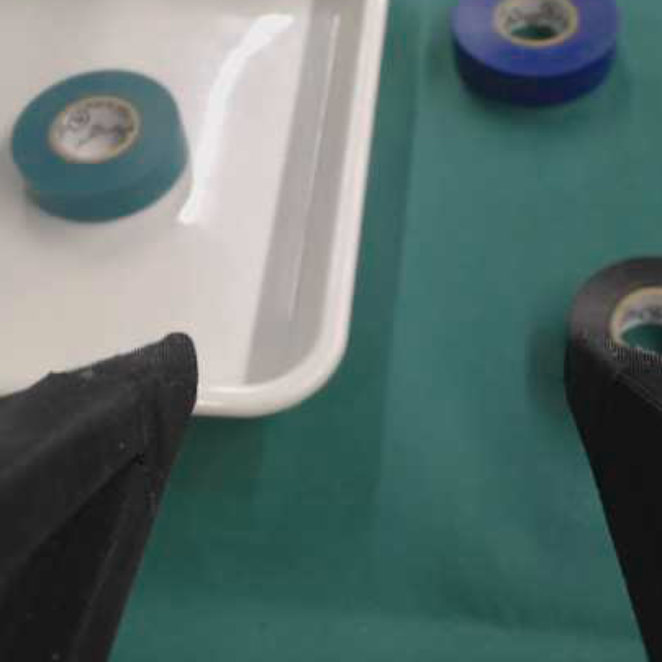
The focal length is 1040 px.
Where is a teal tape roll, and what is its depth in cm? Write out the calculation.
Position in the image: (97, 141)
Opposite edges: (19, 167), (180, 124)
Span in pixels = sqrt((180 - 19)**2 + (167 - 124)**2) = 167 px
Real span ~ 6.8 cm
Distance from the camera = focal length * real span / span in pixels = 1040 * 6.8 / 167 = 42.3 cm
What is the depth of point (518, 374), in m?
0.384
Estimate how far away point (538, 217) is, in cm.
42.6
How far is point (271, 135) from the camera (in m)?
0.459
